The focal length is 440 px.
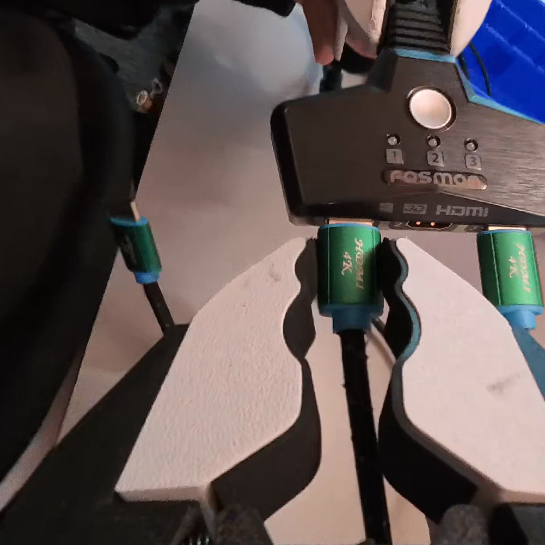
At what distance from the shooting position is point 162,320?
0.789 ft

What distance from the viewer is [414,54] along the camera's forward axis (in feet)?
0.483

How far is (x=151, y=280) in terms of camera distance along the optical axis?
0.223 meters

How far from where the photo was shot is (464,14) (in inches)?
5.99

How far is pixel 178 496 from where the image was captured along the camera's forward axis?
0.066m

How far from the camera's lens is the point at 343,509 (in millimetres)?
279

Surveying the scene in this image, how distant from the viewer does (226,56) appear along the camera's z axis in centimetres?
37.0
